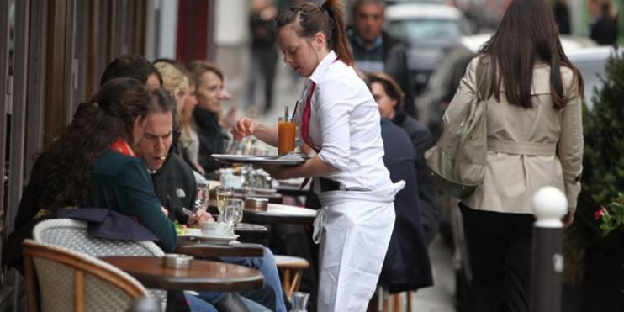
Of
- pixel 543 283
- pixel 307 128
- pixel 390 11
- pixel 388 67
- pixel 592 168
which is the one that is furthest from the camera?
pixel 390 11

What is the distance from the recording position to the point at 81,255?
1016cm

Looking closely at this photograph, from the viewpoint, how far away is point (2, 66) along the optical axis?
13.5 metres

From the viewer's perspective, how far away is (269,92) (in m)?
55.6

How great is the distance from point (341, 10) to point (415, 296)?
1110 cm

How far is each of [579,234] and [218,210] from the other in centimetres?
346

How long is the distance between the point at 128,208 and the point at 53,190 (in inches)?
13.7

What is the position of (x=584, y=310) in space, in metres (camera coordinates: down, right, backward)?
(0.93, 1.64, -18.02)

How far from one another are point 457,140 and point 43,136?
255cm

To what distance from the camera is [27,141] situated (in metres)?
15.5

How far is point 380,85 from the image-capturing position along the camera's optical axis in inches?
779

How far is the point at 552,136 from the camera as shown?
47.0 feet

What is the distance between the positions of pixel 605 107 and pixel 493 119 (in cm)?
384

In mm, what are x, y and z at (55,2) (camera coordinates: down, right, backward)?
(-804, -1345, -15717)

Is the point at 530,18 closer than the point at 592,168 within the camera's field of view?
Yes

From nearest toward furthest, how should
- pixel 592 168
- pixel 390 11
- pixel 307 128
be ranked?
1. pixel 307 128
2. pixel 592 168
3. pixel 390 11

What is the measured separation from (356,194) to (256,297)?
111cm

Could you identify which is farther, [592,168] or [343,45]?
[592,168]

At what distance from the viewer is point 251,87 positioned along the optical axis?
5750 cm

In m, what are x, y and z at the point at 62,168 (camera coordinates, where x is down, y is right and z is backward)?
(0.05, -0.94, -11.33)

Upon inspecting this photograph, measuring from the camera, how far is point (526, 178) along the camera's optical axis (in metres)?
14.2

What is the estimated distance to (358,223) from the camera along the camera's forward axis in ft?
43.8
